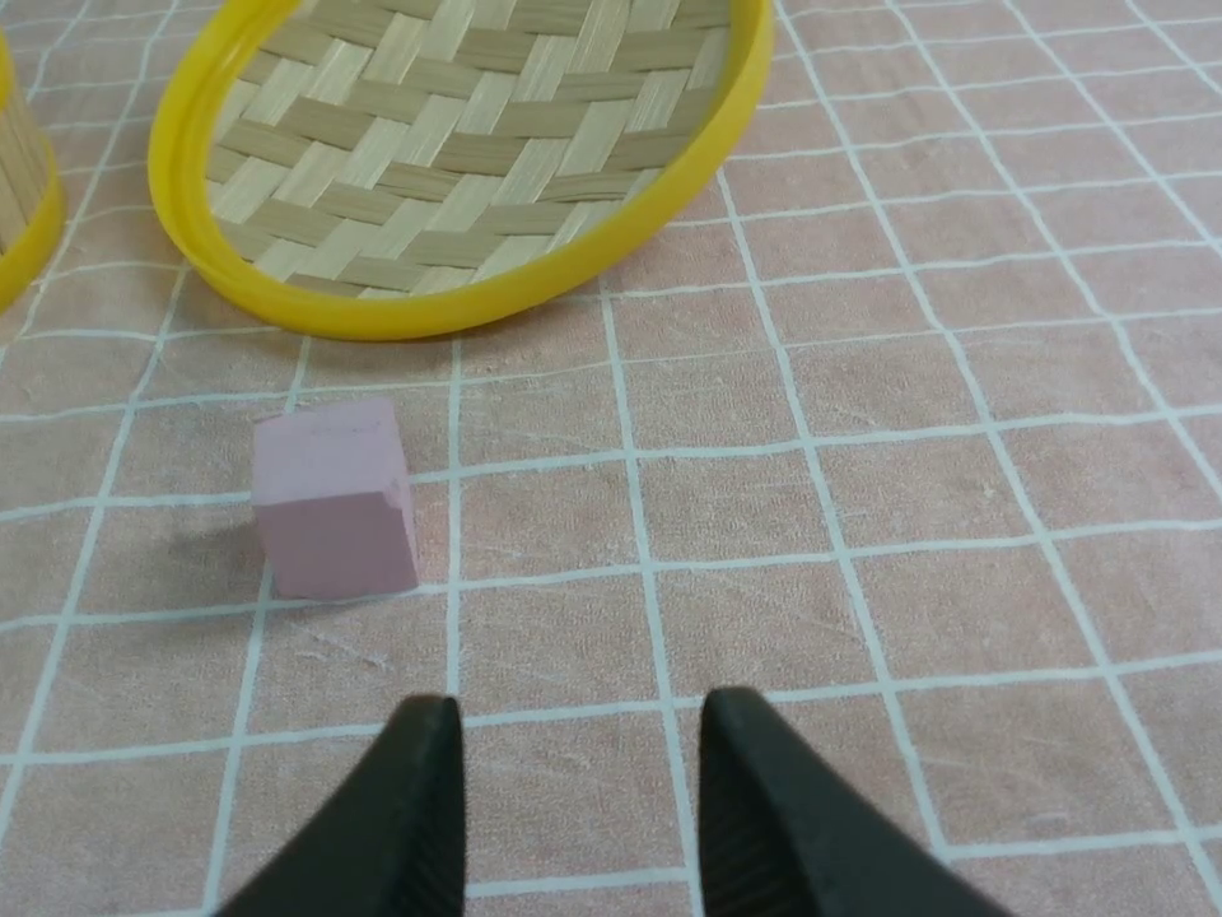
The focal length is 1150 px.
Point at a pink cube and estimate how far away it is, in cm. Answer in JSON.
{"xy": [331, 488], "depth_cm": 26.3}
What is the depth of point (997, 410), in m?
0.315
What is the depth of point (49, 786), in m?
0.254
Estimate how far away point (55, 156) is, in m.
0.475
